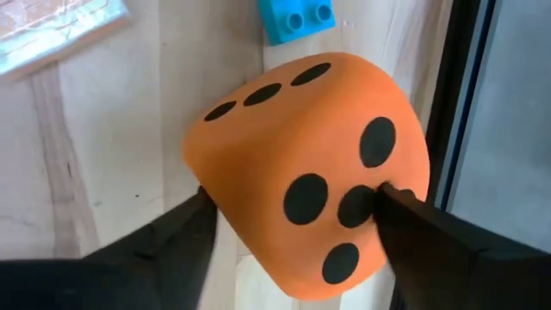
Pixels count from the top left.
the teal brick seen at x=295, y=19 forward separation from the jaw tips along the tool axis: 4 centimetres.
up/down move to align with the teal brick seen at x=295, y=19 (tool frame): Up: 7 centimetres.
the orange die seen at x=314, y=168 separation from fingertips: 3 centimetres.
